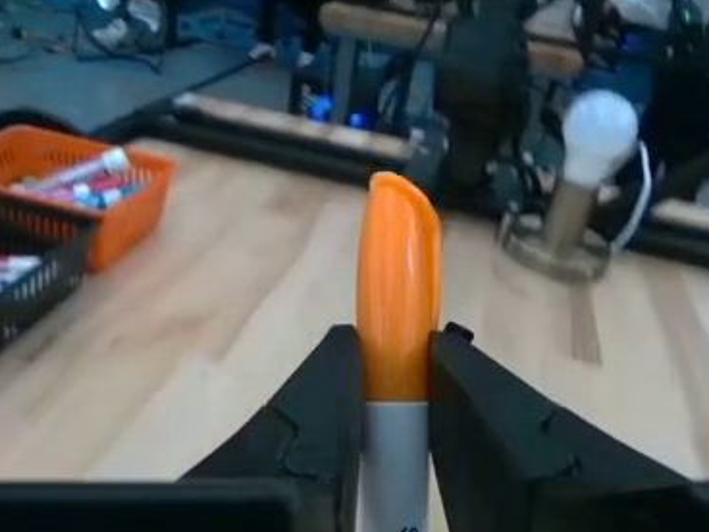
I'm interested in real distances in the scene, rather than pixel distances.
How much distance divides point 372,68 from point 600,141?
2.091 m

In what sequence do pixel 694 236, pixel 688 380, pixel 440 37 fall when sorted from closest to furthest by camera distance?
1. pixel 688 380
2. pixel 440 37
3. pixel 694 236

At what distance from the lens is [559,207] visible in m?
0.554

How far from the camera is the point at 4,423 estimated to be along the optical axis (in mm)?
318

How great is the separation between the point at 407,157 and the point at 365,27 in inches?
46.02

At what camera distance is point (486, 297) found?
50.0cm

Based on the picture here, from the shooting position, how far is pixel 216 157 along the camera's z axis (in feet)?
2.225

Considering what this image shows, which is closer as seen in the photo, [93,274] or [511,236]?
[93,274]

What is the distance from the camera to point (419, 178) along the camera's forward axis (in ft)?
2.132

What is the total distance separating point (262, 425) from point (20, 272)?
1.216 ft

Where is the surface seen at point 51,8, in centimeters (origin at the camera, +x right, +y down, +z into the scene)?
(-216.6, -183.6, 432.5)

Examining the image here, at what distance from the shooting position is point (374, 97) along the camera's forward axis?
8.678 ft

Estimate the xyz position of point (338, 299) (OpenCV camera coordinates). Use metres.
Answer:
(-0.012, 0.025, 0.468)

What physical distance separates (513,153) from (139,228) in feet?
1.211

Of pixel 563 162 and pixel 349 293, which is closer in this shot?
pixel 349 293

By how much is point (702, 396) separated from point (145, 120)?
59.9 cm

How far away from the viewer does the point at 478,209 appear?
0.630 meters

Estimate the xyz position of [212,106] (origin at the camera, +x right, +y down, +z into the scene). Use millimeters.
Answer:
(-189, -212, 821)

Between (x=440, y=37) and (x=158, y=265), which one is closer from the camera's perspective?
(x=158, y=265)

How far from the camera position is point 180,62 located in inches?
167.35

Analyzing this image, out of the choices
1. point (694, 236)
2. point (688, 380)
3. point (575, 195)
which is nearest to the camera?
point (688, 380)

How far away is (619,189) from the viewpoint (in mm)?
604

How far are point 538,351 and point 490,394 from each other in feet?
1.268
